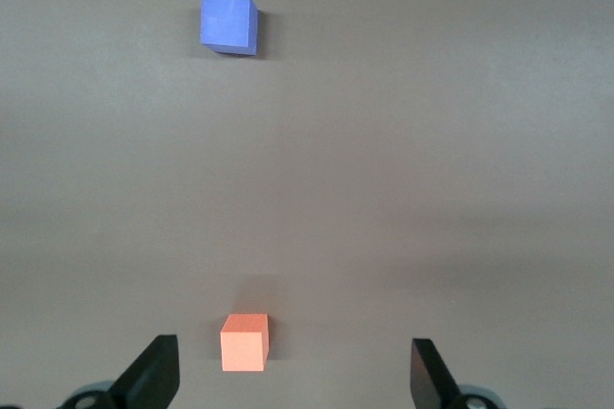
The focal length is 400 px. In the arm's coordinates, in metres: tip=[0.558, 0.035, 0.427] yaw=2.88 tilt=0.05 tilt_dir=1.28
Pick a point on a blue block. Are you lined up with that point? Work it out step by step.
Blue block: pixel (230, 15)
Where the gripper would land: (314, 192)
Gap right in the picture ≈ -0.099 m
Gap up in the picture ≈ 0.230 m
Picture right, in the arm's axes = (cos(yaw), sin(yaw)) = (cos(2.88), sin(2.88)) = (-0.966, 0.259)
Picture up, in the arm's axes = (-sin(yaw), cos(yaw)) = (-0.259, -0.966)
Move = gap right × picture right + gap up × picture up = -0.099 × (-0.966, 0.259) + 0.230 × (-0.259, -0.966) = (0.036, -0.248) m
New position = tip + move = (0.558, 0.035) + (0.036, -0.248) = (0.594, -0.213) m
Length of the move = √(0.036² + (-0.248)²) = 0.251 m
Lined up (within 0.02 m)? 0.251 ≥ 0.02, so no
